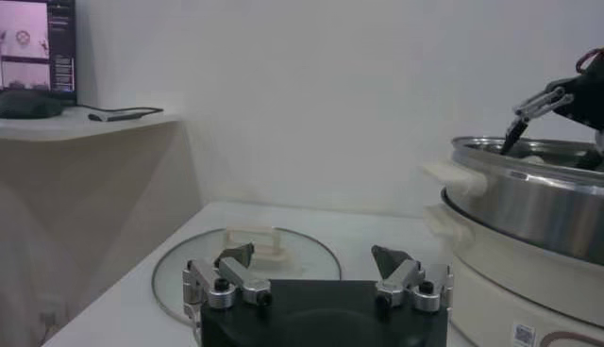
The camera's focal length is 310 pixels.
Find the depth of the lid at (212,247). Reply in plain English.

53.0 centimeters.

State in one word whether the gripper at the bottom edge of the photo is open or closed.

Open

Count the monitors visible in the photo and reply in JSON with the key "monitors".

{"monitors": 1}

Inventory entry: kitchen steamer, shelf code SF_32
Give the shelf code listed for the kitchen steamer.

The shelf code for the kitchen steamer is SF_32.

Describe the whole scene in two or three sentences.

A white tabletop against a pale wall holds a round glass lid with a cream handle and, on the right, a large cream and metal pot that looks like a steamer. Another robotic gripper reaches into the pot from the right, while the near gripper's jaws show at the bottom. On the left, part of a screen and a dark mouse-like object sit on a white shelf.

